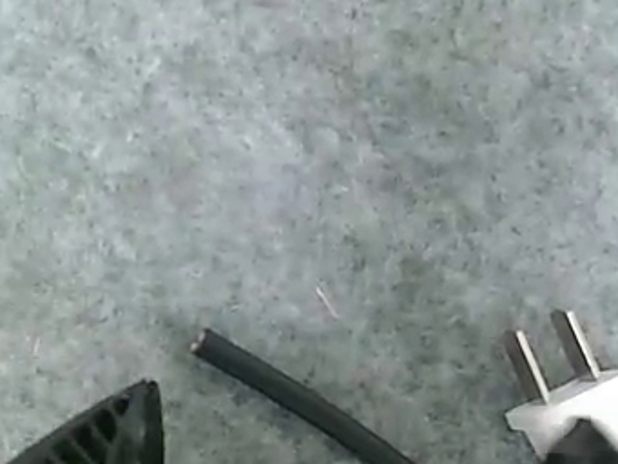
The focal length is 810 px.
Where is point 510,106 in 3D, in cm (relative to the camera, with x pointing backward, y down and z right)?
(-18.7, -2.7, 4.4)

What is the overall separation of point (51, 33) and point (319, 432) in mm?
94

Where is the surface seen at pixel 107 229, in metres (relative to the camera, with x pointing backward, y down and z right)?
(-0.153, -0.001, -0.038)

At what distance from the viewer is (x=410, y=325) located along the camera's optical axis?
0.551 ft

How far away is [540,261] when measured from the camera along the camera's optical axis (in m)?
0.180

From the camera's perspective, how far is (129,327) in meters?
0.150

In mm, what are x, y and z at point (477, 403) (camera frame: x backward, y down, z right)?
(-169, 35, 34)

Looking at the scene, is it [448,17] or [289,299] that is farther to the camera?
[448,17]

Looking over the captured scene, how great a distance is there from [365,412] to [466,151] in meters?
0.061

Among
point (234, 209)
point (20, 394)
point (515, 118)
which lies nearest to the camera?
point (20, 394)

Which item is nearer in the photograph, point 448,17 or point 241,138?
point 241,138

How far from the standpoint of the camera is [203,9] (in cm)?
17.0

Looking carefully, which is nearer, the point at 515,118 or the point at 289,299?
the point at 289,299

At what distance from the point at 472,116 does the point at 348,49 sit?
0.031m

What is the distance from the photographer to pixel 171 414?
0.149 metres

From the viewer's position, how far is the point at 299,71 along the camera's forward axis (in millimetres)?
173

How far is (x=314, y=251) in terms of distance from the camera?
165mm

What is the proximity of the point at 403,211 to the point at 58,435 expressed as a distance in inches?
3.56

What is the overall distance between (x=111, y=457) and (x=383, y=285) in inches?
3.01

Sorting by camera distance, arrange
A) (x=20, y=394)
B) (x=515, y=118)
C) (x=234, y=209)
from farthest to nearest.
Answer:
1. (x=515, y=118)
2. (x=234, y=209)
3. (x=20, y=394)

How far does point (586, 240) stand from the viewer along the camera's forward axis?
18.5cm

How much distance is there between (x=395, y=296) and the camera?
6.62 inches

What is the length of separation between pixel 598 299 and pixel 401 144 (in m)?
0.054
